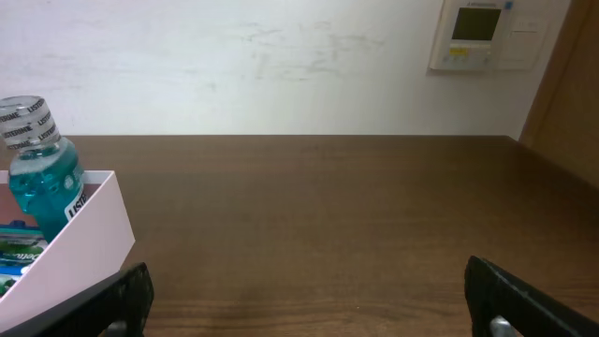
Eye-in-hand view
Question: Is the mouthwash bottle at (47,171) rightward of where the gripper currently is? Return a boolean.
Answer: False

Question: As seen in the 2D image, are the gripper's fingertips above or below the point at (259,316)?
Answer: Above

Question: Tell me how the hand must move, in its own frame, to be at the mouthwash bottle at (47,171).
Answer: 18.8cm left, then 2.5cm down, then 13.1cm forward

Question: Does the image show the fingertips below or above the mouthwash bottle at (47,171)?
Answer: Below

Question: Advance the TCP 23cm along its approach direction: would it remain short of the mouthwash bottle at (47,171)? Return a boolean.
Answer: False

